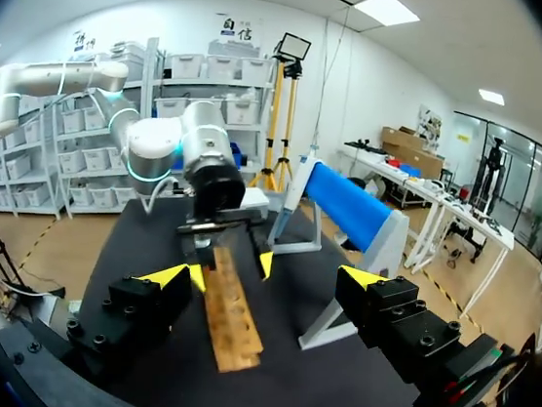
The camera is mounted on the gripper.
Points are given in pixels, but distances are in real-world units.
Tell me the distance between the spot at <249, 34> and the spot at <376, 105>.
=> Roughly 219 cm
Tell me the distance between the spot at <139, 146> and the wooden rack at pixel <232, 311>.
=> Roughly 32 cm
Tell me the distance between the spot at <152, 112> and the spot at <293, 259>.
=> Roughly 178 cm
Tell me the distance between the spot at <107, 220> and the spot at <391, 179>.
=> Roughly 295 cm
